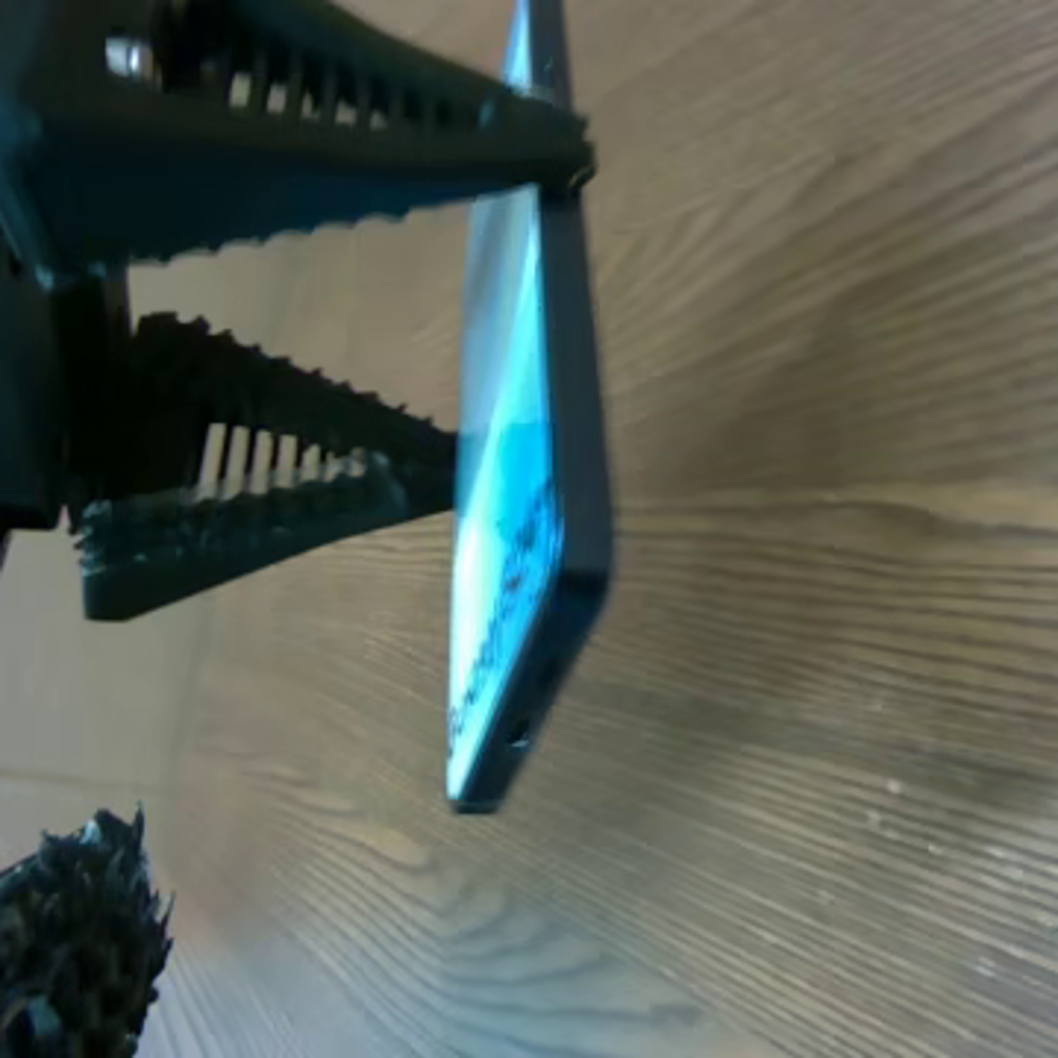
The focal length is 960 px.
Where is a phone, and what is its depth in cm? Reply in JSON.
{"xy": [533, 556], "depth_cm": 11.6}
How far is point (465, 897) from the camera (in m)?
0.408
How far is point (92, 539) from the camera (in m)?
0.174
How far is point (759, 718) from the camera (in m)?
0.300
